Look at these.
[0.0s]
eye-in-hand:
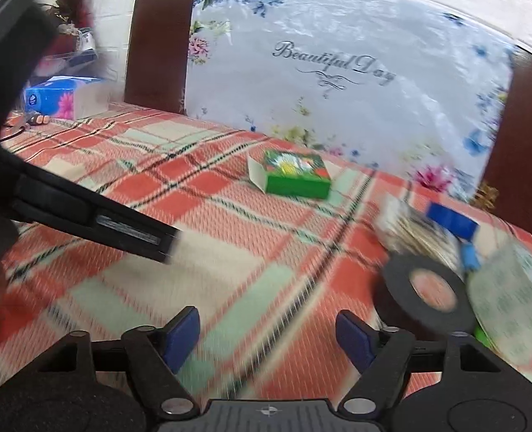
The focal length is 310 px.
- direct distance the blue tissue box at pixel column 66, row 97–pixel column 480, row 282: 52.0cm
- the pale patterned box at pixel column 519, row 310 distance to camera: 13.1cm
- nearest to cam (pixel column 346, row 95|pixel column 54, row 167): pixel column 54, row 167
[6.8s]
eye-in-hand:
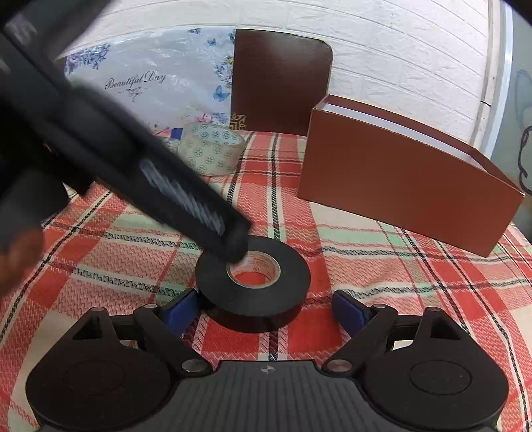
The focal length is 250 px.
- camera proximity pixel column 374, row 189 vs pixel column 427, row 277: pixel column 427, row 277
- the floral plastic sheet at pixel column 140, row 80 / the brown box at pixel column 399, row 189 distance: 54.8cm
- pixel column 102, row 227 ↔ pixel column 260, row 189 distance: 17.4cm
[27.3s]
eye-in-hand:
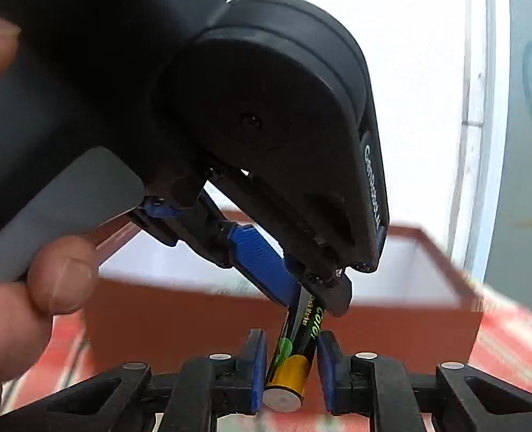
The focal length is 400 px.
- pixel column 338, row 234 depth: 11.2cm
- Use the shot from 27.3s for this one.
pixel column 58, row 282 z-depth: 7.4cm
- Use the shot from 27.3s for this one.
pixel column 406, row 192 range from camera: 80.4cm
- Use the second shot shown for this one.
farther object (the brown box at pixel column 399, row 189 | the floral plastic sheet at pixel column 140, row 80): the floral plastic sheet
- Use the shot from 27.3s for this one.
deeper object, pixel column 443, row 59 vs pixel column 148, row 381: pixel column 443, row 59
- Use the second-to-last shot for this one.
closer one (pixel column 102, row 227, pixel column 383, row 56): pixel column 102, row 227
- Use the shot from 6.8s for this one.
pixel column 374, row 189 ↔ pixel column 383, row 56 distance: 42.4cm
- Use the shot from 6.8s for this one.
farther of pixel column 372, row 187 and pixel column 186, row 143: pixel column 186, row 143
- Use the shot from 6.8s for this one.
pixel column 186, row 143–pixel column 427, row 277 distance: 29.6cm
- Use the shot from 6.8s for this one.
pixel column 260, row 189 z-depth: 28.0cm
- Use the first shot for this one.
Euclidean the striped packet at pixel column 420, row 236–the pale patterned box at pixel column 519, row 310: 10.2cm
